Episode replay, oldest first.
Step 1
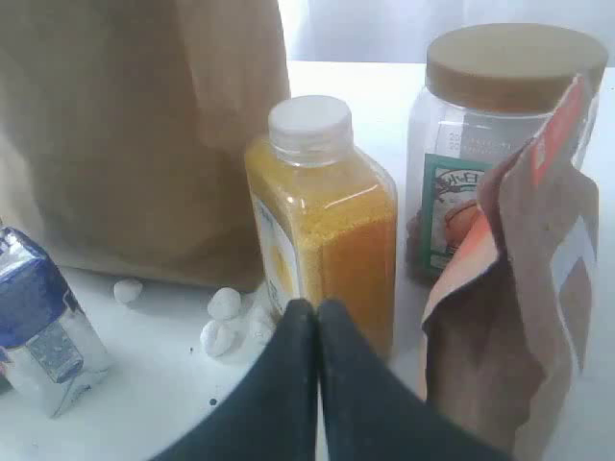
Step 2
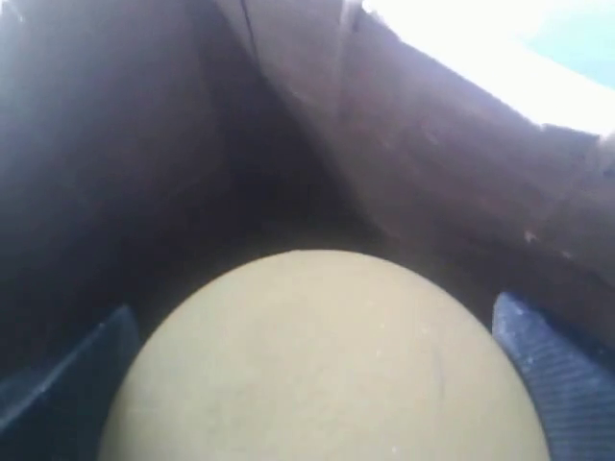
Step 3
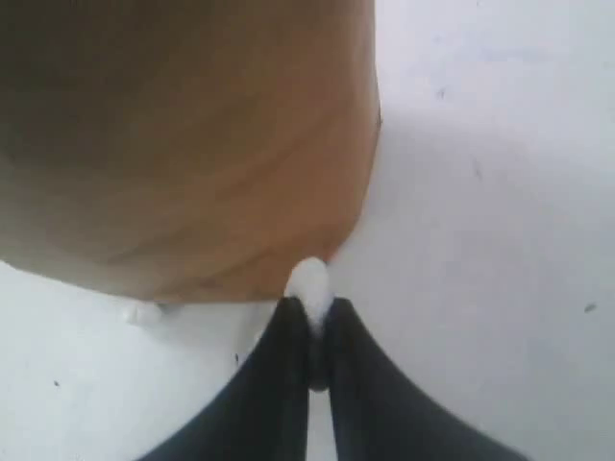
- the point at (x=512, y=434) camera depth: 9.8 inches.
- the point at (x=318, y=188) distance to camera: 8.6 inches.
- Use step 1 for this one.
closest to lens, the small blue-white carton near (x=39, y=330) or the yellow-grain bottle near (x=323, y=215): The yellow-grain bottle.
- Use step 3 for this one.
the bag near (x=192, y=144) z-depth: 5.4 inches.
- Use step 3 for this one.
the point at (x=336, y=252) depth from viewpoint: 11.8 inches.
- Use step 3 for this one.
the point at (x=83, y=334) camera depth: 11.3 inches.
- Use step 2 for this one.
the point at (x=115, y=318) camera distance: 4.4 inches.
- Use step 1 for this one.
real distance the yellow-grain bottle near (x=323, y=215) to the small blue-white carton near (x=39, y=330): 6.5 inches.
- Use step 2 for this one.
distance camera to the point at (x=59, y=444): 3.5 inches.
